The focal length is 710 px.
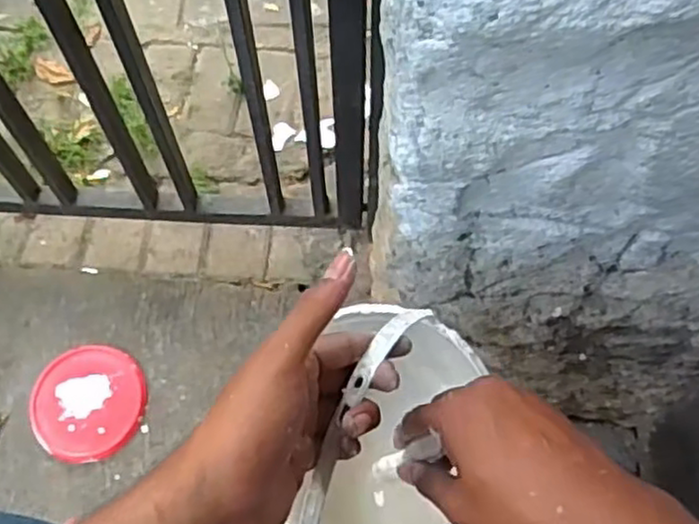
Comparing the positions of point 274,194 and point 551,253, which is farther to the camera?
point 274,194

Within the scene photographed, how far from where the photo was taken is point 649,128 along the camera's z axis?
47.6 cm

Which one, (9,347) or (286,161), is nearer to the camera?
(9,347)

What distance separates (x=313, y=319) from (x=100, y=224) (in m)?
1.040

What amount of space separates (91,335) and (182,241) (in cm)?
22.4

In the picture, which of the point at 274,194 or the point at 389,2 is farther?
the point at 274,194

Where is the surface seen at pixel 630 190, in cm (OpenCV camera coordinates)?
(21.2, -5.4, 54.3)

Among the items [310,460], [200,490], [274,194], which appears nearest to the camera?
[200,490]

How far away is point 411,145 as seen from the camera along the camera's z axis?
20.69 inches

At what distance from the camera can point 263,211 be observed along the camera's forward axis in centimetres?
112.6

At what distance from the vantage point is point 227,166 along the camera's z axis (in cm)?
133.0

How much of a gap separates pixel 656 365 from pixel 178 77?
102.8 centimetres

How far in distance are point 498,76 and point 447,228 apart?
187mm

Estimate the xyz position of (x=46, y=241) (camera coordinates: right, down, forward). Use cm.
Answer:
(-54.4, -3.6, 126.1)

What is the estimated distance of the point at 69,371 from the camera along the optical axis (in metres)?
1.147

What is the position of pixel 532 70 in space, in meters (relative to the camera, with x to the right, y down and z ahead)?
(0.113, -0.118, 0.442)

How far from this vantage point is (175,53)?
1441mm

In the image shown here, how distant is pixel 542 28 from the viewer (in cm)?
40.0

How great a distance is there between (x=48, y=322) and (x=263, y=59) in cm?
61.1

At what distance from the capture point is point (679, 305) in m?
0.718

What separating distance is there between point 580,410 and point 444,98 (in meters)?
0.706

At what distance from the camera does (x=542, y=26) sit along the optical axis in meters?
0.399

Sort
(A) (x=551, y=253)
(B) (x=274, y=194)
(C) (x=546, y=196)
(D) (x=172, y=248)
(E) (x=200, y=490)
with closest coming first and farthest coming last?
(E) (x=200, y=490) < (C) (x=546, y=196) < (A) (x=551, y=253) < (B) (x=274, y=194) < (D) (x=172, y=248)
